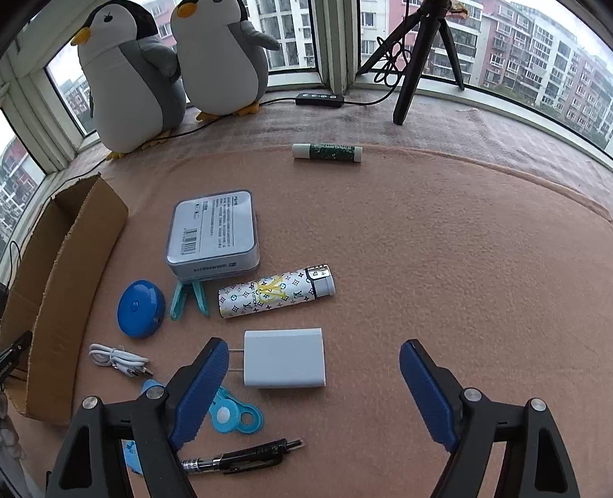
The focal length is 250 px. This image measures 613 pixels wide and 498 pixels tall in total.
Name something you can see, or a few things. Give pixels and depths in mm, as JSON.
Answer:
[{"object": "pink blanket", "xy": [456, 255], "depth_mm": 180}, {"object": "white charger", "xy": [285, 359], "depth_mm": 134}]

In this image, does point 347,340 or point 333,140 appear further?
point 333,140

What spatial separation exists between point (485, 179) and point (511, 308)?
5.85 inches

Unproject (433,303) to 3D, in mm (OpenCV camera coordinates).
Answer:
(91, 38, 162)

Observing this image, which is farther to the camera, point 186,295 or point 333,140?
point 333,140

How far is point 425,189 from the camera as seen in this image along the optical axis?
220mm

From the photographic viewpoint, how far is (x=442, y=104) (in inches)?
12.69

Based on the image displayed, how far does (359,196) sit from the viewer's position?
221mm

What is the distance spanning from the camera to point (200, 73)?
26.4cm

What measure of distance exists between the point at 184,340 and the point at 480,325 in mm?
221

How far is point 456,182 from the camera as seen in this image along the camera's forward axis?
0.729ft

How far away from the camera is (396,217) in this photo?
0.205m

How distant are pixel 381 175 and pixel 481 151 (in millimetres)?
164

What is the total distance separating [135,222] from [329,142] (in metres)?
0.238

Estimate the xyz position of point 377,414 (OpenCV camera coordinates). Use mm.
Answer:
(44, 102, 129)

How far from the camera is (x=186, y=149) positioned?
310 mm

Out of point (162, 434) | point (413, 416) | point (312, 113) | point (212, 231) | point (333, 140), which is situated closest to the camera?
point (162, 434)

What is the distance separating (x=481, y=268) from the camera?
6.74 inches
